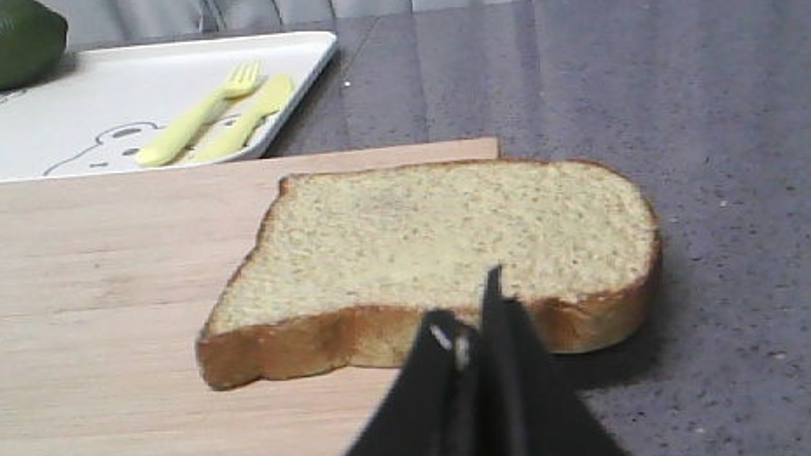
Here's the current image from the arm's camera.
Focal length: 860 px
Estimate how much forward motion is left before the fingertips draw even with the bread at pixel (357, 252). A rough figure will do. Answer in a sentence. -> Depth-wise, along the approach, the bread at pixel (357, 252) lies in front of the fingers by 160 millimeters.
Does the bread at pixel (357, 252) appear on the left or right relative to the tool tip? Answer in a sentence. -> To bring the tool in line with the bread at pixel (357, 252), nudge it left.
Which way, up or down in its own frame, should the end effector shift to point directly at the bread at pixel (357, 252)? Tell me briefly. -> Go down.
